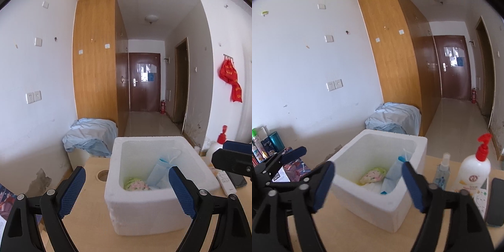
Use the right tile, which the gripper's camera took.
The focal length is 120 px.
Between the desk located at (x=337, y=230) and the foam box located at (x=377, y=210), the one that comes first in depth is the foam box.
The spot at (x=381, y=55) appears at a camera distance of 1416 millimeters.
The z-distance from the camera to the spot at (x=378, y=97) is 1659 millimeters.
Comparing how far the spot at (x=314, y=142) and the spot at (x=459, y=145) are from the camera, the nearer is the spot at (x=314, y=142).
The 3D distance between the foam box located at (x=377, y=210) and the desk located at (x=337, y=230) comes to 202 millimeters.
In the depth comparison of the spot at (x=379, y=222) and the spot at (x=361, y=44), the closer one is the spot at (x=379, y=222).
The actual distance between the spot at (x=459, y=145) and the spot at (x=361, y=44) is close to 1924 millimeters.
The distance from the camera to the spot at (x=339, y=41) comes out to 1010 millimeters.
